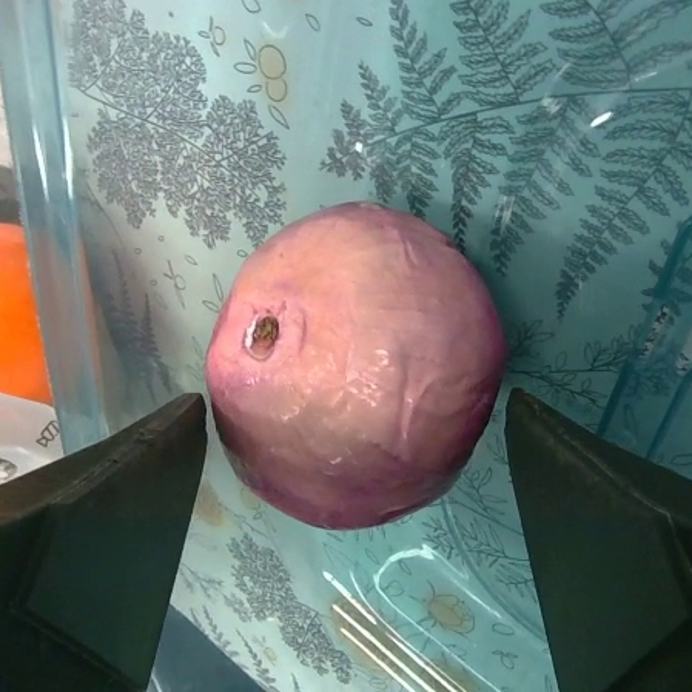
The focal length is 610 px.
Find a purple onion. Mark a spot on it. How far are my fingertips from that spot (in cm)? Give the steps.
Where the fingertips would meet: pixel (355, 406), depth: about 14.9 cm
Purple onion: pixel (358, 361), depth: about 11.4 cm
Forward = object depth - fingertip depth = 11.4 - 14.9 = -3.5 cm
Right of the fingertips: about 0.1 cm
Down from the fingertips: about -1.3 cm
Straight-line distance = sqrt(forward^2 + right^2 + down^2) = sqrt((-3.5)^2 + 0.1^2 + (-1.3)^2) = 3.7 cm
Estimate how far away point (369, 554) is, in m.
0.232
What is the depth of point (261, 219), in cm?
20.7
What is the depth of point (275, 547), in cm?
27.6
